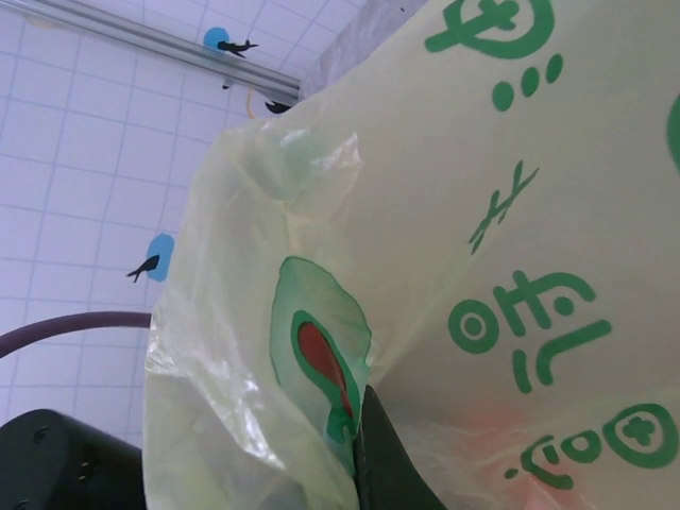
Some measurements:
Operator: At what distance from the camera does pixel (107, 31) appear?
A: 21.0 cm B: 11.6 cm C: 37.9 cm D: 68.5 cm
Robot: D
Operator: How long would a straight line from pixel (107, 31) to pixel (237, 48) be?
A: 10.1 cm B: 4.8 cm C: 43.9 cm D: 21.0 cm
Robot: D
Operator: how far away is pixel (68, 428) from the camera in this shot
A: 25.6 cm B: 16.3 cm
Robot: B
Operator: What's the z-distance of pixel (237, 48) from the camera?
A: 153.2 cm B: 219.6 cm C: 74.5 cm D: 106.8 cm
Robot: C
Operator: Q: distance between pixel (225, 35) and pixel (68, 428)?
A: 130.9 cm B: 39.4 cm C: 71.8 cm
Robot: C
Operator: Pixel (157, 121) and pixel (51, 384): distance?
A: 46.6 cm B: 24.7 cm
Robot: A
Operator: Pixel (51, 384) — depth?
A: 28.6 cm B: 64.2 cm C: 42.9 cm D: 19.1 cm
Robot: B
